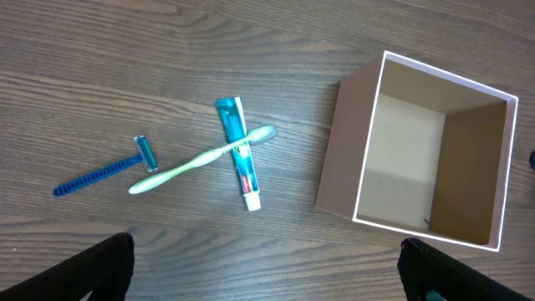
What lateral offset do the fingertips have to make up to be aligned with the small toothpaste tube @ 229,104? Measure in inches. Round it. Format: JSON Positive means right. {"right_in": -2}
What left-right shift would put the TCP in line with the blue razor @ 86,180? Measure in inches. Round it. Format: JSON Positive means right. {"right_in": -8}
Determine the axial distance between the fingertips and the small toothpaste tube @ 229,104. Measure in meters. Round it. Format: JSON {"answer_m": 0.27}
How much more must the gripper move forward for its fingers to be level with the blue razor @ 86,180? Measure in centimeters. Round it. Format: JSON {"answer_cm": 19}
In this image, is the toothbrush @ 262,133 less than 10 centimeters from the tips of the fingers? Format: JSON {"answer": false}
